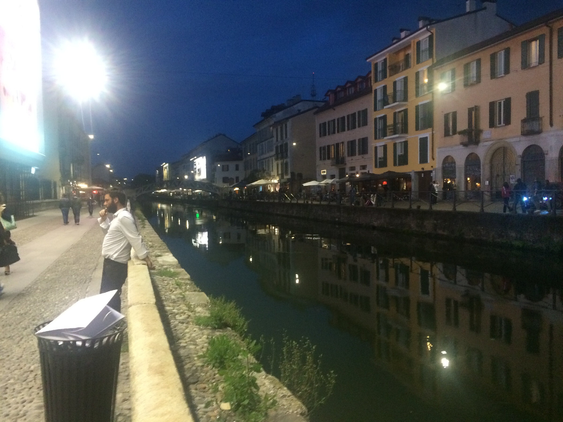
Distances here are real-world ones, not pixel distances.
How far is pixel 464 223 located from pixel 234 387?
16630 mm

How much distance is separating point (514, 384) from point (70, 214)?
1119 inches

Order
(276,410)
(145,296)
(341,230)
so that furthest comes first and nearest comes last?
(341,230)
(145,296)
(276,410)

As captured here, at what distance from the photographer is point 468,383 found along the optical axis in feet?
22.3

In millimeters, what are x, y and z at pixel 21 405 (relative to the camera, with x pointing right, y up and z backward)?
(-1962, -1467, -3605)

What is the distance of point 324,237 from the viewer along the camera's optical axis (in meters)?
25.0

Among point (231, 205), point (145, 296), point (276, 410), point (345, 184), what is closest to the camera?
point (276, 410)

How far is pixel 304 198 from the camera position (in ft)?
123

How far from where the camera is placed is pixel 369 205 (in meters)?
27.6

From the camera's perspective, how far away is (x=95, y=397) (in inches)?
113

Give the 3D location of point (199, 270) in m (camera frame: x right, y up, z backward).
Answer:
(-2.74, -2.00, -16.06)

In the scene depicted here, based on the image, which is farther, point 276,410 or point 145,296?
point 145,296

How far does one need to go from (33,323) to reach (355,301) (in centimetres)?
779

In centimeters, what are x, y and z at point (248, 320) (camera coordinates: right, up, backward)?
(-62, -208, -905)

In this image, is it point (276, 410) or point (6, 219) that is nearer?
point (276, 410)

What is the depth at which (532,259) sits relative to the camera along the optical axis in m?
15.6

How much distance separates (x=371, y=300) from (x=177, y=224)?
2599 centimetres

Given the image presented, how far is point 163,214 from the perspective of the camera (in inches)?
1973

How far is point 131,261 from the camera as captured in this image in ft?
27.7

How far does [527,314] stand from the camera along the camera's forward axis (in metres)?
10.3

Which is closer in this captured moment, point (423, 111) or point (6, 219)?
point (6, 219)

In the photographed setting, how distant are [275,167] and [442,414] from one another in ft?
186

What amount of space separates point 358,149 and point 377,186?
23.6 ft
